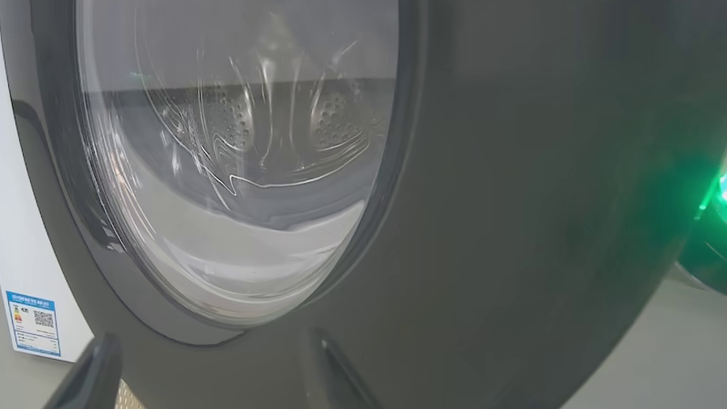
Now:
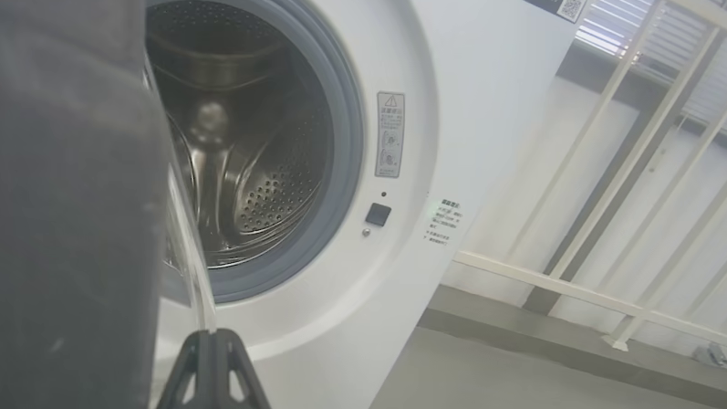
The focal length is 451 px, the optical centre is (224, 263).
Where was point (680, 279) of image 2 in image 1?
out of view
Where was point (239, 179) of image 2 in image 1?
[317, 81]
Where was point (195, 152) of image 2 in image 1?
[267, 54]
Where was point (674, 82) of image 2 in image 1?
out of view
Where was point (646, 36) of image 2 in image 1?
out of view
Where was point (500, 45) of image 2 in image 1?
out of view
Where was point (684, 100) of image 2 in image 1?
out of view
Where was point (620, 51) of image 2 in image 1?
out of view
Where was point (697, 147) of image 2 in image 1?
out of view
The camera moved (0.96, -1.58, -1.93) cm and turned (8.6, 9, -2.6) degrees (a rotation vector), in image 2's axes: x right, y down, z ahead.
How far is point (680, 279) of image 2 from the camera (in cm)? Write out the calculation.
In image 1: out of view, so can't triangulate
Estimated depth: about 119.7 cm
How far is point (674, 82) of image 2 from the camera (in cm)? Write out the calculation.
In image 1: out of view, so can't triangulate
Estimated depth: about 97.1 cm
